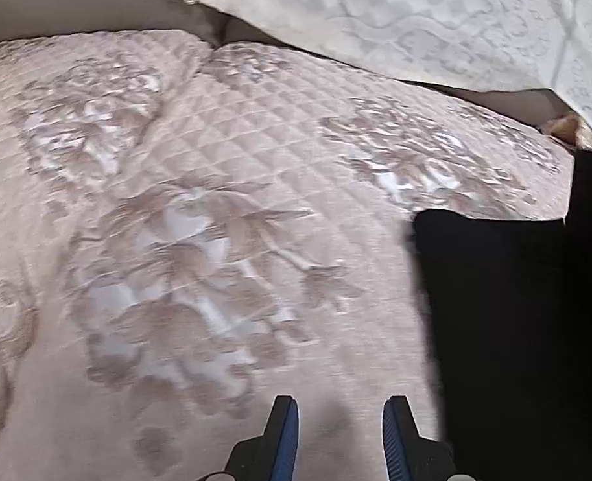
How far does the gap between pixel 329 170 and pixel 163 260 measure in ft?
0.446

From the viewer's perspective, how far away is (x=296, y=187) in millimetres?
251

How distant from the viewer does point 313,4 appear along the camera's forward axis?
1.510ft

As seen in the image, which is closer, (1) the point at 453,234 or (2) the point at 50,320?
(2) the point at 50,320

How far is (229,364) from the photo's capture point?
14.7 centimetres

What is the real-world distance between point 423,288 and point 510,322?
0.170 ft

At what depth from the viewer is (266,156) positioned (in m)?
0.277

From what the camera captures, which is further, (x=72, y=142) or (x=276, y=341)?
(x=72, y=142)

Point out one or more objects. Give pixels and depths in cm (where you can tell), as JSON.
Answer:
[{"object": "black pants", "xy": [591, 350], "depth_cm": 17.5}, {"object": "quilted floral bedspread", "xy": [117, 246], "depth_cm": 19.3}, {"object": "cream lace cover", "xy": [474, 0]}]

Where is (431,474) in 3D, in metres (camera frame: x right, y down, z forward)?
(0.030, 0.052, 0.074)

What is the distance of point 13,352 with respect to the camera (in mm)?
155

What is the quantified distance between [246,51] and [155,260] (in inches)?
15.12

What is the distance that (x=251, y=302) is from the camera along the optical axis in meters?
0.173

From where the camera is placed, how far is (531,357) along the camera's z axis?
0.169m

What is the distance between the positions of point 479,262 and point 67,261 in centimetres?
23.1

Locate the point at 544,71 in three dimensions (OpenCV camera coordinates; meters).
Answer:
(0.351, -0.267, 0.468)

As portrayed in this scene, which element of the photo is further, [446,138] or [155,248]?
[446,138]

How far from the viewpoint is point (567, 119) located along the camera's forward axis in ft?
1.621
